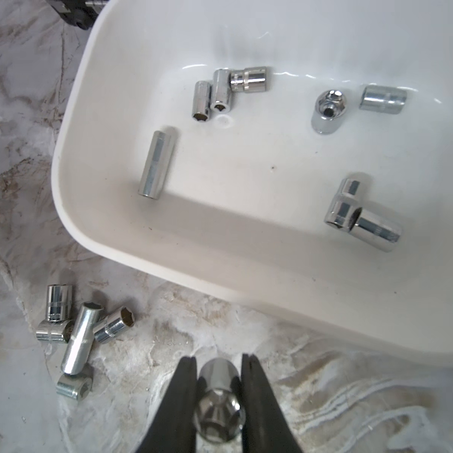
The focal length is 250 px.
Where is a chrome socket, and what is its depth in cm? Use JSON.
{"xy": [329, 109], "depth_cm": 16.5}
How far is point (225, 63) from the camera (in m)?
0.203
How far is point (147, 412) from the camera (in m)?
0.189
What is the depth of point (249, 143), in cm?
19.4
